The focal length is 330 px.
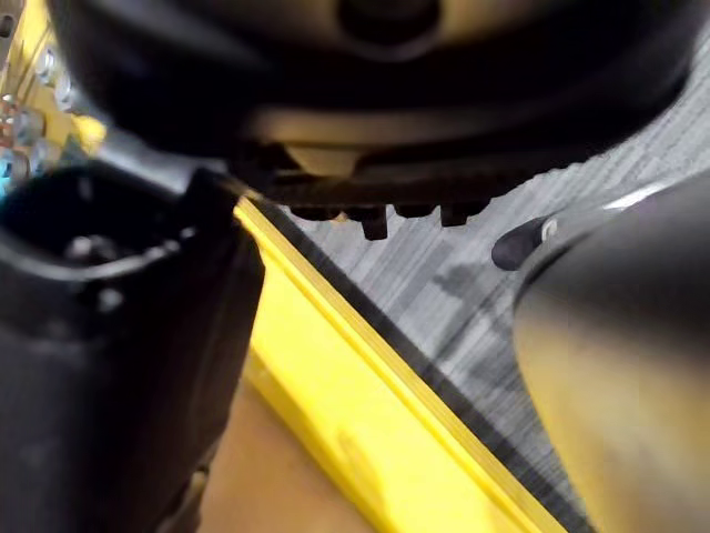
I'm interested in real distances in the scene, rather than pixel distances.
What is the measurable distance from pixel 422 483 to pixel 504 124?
0.532 metres

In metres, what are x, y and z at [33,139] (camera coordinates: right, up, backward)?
(-0.681, 0.277, -0.679)

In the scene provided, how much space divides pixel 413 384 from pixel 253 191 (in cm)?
47.6

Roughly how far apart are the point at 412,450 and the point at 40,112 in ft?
3.198

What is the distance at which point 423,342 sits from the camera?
0.653m

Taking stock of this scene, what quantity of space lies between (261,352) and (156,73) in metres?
0.558

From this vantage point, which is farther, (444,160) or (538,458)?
(538,458)

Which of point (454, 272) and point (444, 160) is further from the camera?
point (454, 272)

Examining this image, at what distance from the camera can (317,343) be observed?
523 mm

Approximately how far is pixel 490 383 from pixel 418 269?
9.68 inches

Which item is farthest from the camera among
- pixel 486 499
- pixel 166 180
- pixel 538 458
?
pixel 538 458

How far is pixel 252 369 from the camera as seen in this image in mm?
528

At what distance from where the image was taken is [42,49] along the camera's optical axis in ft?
2.260

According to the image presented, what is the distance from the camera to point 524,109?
4.8 centimetres

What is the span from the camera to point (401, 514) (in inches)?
18.65

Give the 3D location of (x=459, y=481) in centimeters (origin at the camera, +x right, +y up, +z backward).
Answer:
(13.2, -28.3, -45.8)

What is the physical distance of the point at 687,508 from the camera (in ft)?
0.259

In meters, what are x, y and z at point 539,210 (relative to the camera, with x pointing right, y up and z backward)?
(0.312, 0.110, -0.591)

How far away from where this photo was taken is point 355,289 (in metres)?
0.703

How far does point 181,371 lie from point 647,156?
71.8 cm

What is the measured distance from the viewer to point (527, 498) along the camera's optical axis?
1.509 feet

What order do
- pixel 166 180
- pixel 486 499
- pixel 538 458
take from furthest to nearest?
1. pixel 538 458
2. pixel 486 499
3. pixel 166 180

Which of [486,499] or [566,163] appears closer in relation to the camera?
[566,163]
